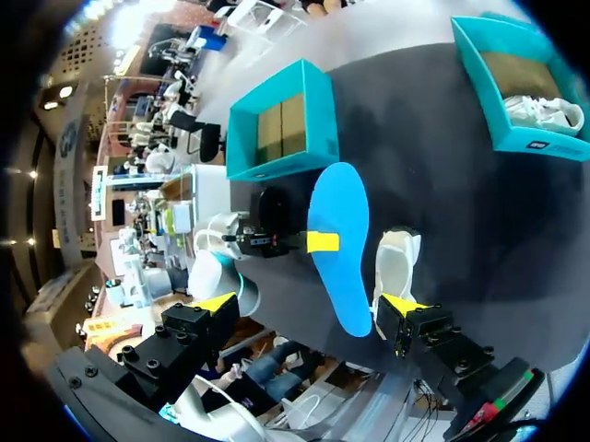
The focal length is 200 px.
How far off is the spot at pixel <159, 283> from whoever took this picture? No need to be exact. Write numbers in words. one hundred forty-two centimetres
Report the depth value at the spot at pixel <311, 272>. No need to be exact. Write numbers in words. sixty-one centimetres
Find the distance between the spot at pixel <438, 203> and the spot at pixel <353, 230>. No need to be exact. Write numbers in words. twenty-seven centimetres
Between the spot at pixel <311, 272> and the spot at pixel <355, 294>, how far is it? No need to be exact. Write numbers in words. thirty-seven centimetres
What is the true 3D distance from the spot at pixel <222, 256> to the spot at pixel <262, 109>? No need to be exact. Write numbers in words. fifty-eight centimetres
What's the range from the camera to the spot at pixel <355, 294>? No need to be exact. Write numbers in words. twenty-five centimetres
Is the spot at pixel <262, 109> set back farther from the camera than the spot at pixel <222, 256>? Yes or no? yes
